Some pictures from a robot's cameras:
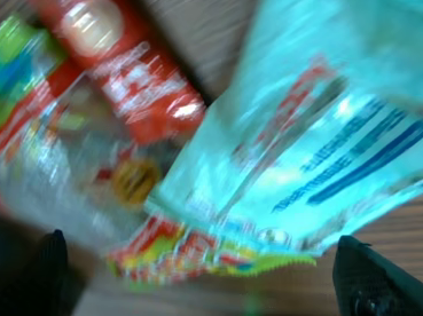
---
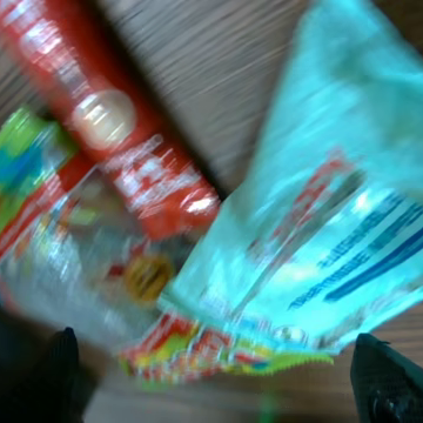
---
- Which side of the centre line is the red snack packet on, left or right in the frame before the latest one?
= left
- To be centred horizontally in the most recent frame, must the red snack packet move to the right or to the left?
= right
